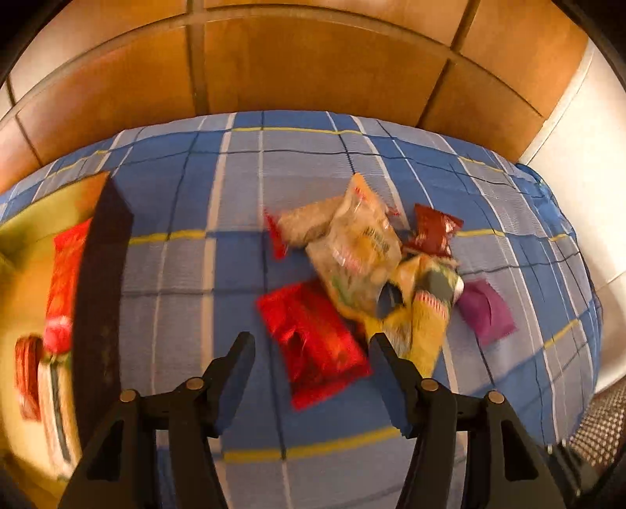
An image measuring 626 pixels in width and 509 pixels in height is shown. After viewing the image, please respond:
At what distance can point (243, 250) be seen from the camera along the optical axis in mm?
174

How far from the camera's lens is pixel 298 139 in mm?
248

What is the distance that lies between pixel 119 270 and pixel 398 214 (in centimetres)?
24.9

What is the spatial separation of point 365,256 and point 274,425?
121 mm

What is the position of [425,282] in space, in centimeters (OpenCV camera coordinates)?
(8.2, 0.7, 15.9)

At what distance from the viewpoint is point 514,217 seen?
0.886ft

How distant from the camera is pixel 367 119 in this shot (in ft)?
0.99

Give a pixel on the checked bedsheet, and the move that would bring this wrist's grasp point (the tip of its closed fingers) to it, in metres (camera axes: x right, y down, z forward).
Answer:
[234, 274], offset (-0.054, -0.033, 0.034)

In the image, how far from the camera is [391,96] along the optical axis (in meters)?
0.30

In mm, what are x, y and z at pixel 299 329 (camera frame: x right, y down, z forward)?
(-7, 34, 139)

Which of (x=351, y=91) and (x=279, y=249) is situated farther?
(x=351, y=91)

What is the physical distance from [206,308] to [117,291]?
0.08 metres

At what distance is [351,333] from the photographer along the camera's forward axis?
148mm

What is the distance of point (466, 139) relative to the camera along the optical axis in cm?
38.5

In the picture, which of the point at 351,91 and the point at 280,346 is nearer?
the point at 280,346

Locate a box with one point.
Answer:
[35,282]

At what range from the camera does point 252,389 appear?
13.3 centimetres

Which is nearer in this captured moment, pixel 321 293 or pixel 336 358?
pixel 336 358

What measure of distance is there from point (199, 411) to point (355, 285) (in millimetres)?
114
